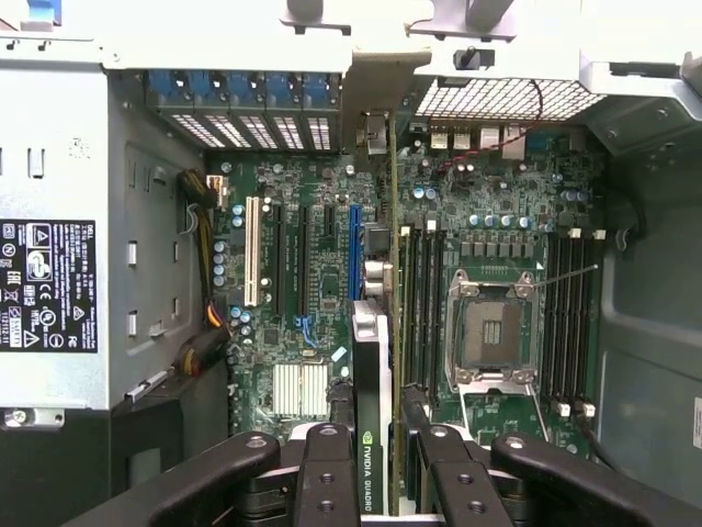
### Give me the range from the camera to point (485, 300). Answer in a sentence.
Its depth is about 14.0 inches.

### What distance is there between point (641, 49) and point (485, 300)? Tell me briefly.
Estimated: 7.8 inches.

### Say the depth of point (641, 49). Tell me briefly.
8.6 inches from the camera.

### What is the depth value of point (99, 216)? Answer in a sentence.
Its depth is about 8.1 inches.

